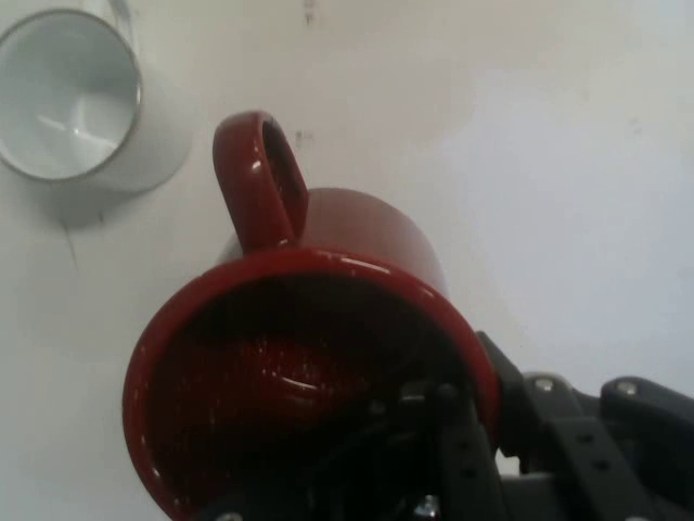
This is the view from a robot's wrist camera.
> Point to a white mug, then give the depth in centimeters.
(77, 98), 39.4 cm
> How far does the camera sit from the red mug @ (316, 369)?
21.1 cm
